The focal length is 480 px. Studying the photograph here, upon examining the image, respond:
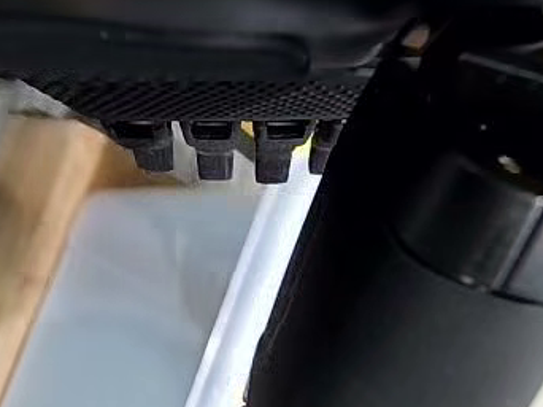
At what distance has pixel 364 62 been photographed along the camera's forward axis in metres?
0.062

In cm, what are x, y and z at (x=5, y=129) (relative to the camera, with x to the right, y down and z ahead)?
(-32.9, -9.0, 58.5)

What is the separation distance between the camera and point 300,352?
68 millimetres

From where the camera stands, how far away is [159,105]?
0.101 metres

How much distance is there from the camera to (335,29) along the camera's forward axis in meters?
0.056

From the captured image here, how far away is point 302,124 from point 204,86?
54 millimetres

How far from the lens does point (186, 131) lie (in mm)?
163

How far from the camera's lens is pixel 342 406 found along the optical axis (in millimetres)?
66

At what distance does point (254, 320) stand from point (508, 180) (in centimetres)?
27.8

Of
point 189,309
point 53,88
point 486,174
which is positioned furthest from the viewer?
point 189,309

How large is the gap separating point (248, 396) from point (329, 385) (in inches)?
0.80

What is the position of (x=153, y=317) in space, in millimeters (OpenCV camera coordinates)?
(-91, 88, 364)

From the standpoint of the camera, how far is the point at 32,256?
45.6cm

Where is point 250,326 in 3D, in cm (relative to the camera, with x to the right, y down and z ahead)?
(-1.4, 8.2, 31.5)

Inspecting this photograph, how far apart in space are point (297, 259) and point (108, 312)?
1.202ft

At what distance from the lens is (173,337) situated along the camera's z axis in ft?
1.121

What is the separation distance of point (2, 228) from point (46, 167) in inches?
3.56

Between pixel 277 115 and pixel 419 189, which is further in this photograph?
pixel 277 115

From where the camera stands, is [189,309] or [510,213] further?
[189,309]

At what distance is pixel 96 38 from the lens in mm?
57

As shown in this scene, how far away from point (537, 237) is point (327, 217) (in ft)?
0.079

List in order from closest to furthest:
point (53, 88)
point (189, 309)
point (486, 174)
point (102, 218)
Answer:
point (486, 174)
point (53, 88)
point (189, 309)
point (102, 218)

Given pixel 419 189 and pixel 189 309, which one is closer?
pixel 419 189
